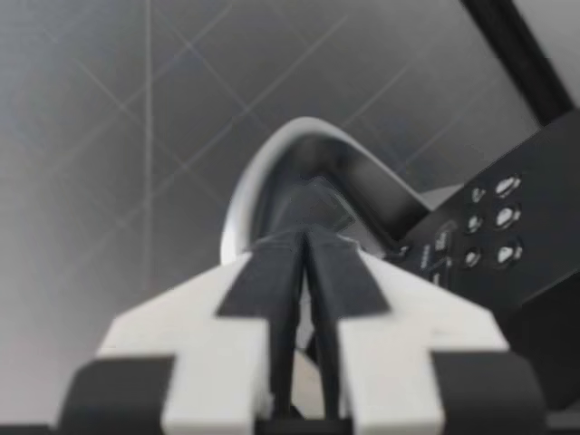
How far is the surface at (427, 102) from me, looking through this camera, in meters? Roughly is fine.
0.37 meters
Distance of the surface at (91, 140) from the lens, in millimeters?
326 millimeters
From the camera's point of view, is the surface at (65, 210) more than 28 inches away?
no
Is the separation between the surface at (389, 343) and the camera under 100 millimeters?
yes
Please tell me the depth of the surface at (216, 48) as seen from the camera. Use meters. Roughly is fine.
0.33 meters
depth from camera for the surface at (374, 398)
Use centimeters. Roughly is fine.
5 centimeters
